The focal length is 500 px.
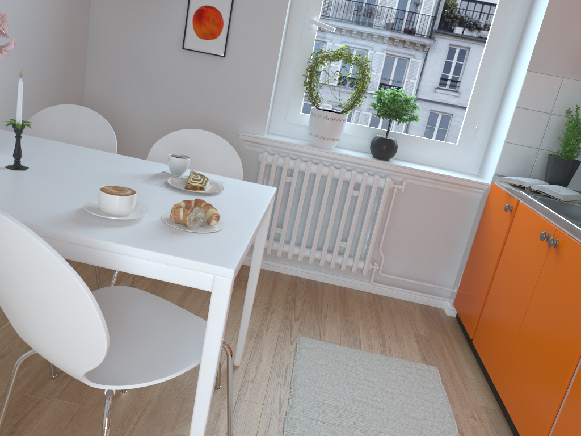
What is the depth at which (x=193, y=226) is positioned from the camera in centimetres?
130

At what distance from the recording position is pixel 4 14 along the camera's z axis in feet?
4.83

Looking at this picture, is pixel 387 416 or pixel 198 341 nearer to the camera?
pixel 198 341

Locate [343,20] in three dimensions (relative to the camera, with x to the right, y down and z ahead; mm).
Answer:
(386, -1090, 2853)

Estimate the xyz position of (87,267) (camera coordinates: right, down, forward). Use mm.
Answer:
(-1002, 295, 2683)

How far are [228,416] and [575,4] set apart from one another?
2494 mm

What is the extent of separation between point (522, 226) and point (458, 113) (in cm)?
93

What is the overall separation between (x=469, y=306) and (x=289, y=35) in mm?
1815

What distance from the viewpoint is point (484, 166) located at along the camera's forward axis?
115 inches

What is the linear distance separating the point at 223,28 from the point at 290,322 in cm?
162

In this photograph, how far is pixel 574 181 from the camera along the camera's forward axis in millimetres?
2694

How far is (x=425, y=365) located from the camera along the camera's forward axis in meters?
2.36

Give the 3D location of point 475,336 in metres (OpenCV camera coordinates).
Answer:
(1.00, 0.62, 2.51)

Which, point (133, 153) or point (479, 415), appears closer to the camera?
point (479, 415)

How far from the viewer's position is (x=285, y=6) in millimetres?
2711

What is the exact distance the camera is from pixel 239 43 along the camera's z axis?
2787mm

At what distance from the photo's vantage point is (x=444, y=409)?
206 centimetres

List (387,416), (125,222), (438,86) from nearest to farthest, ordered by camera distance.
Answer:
(125,222), (387,416), (438,86)

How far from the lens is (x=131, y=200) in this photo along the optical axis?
1266mm

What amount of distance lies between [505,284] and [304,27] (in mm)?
1744

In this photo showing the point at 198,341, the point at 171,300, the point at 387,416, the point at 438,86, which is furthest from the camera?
the point at 438,86

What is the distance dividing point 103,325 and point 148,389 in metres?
1.02

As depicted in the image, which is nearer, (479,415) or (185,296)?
(479,415)
